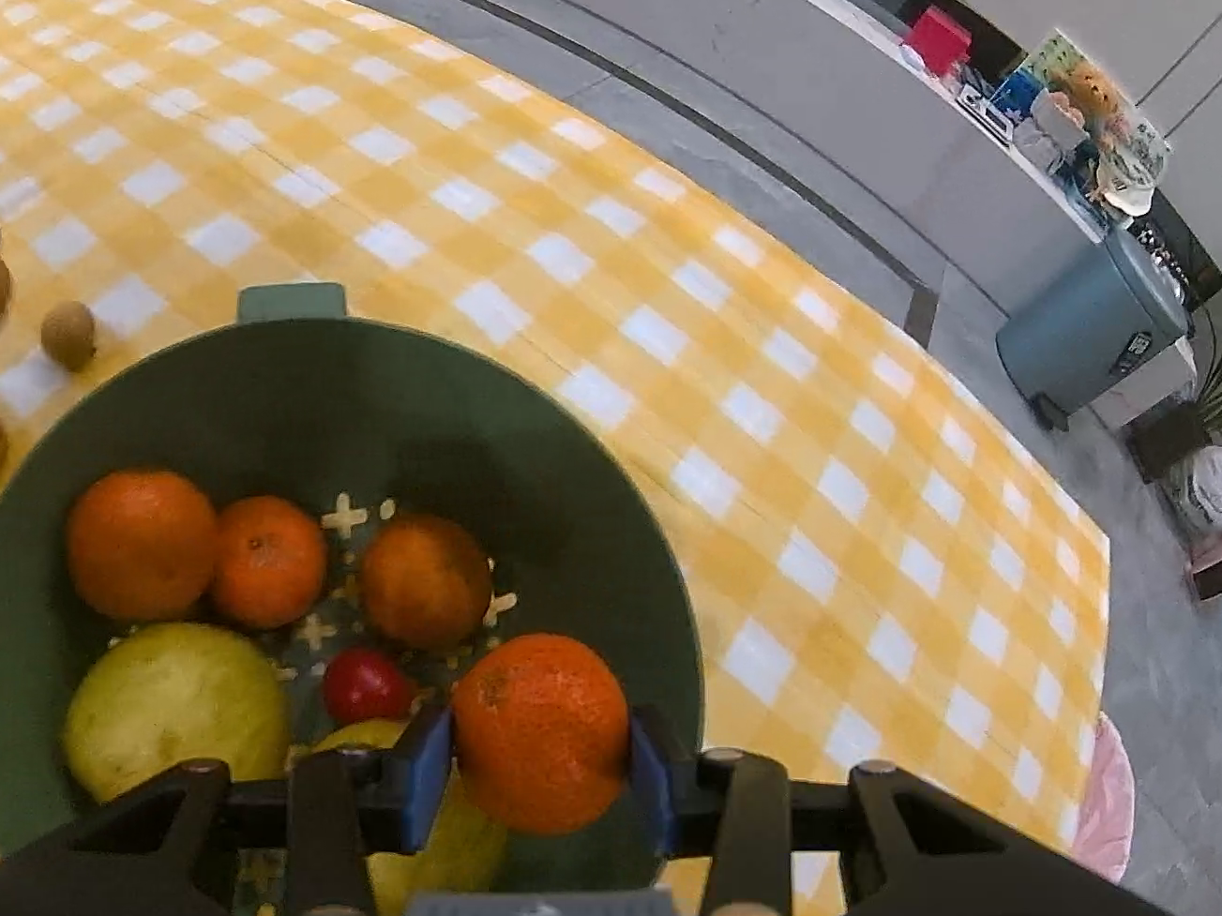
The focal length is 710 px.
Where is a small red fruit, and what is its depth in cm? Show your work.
Pixel: (365, 685)
Edges: (321, 690), (408, 678)
Size in the image = √((408 - 321)² + (690 - 678)²) = 88 px
Actual size ≈ 2.8 cm
Depth = focal length × actual size / size in the image = 710 × 2.8 / 88 = 22.6 cm
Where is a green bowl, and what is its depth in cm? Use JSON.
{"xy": [327, 364], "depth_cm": 19.8}
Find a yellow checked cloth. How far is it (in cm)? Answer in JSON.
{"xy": [514, 204], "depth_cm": 34.4}
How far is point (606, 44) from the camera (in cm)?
121.6
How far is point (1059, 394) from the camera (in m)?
1.13
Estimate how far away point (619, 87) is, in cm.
115.8
